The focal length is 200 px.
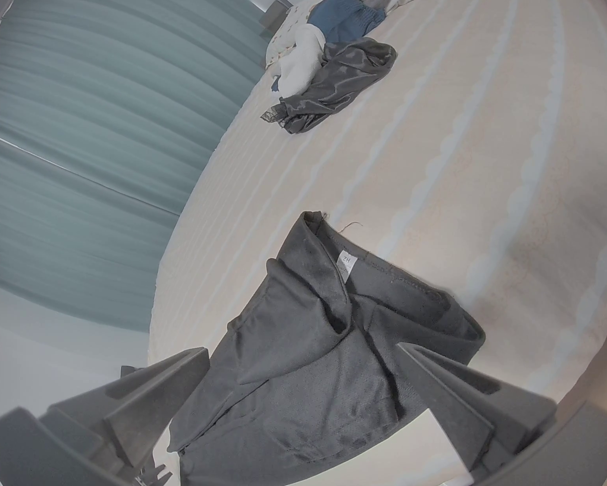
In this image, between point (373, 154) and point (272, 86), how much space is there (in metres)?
0.338

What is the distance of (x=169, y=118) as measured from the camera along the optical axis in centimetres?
111.9

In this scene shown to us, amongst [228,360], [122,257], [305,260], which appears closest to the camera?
[305,260]

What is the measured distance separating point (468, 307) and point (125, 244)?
6.757 feet

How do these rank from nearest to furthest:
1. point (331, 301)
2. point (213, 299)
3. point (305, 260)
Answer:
point (331, 301), point (305, 260), point (213, 299)

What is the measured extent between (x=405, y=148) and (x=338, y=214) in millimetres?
100

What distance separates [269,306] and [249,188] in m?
0.295

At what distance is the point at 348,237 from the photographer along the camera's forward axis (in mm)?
206

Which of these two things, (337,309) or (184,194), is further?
(184,194)

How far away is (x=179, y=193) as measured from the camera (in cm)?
142.6

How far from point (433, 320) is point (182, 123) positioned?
1.675m

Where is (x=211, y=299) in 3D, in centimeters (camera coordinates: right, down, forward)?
(-19.6, 12.0, 40.1)

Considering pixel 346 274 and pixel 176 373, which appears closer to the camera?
pixel 176 373

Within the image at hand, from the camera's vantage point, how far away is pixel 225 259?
404 mm

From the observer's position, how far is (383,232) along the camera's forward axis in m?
0.178

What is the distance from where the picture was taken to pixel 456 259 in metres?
0.125

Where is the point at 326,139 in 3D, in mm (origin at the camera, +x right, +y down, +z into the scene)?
(35, -158, 292)

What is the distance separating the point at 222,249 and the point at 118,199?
4.865 ft

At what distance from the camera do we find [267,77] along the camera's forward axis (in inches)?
32.50

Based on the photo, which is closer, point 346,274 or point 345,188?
point 346,274

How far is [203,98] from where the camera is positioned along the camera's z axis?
45.54 inches

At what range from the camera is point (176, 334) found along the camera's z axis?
53.6 cm

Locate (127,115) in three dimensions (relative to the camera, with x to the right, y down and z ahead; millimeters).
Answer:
(-1173, -869, 954)
